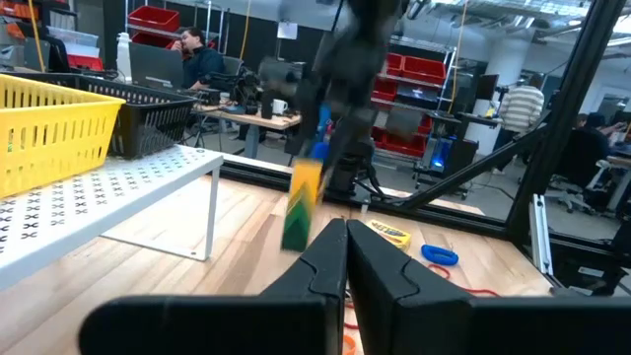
**Question:** quick check: the surface at x=203, y=58 or the surface at x=142, y=111 closer to cam?
**Answer:** The surface at x=142, y=111 sits closer.

**Question:** the depth at the surface at x=402, y=180? A rough figure will do.
**Answer:** Roughly 12 ft.

**Question:** The surface at x=236, y=181 is how far from the surface at x=40, y=27? A rough figure will do.
**Answer:** Looks like 8 ft.

**Question:** Next: depth of the surface at x=591, y=207 minus depth of the surface at x=40, y=27. A rough figure will do.
**Answer:** by 5 ft

**Question:** What's the camera depth reading for the surface at x=236, y=181? A rough figure will do.
**Answer:** 2 ft, roughly.

**Question:** What is the true 3D distance from the surface at x=203, y=58 to the surface at x=402, y=180? A rough figure will do.
**Answer:** approx 8 ft

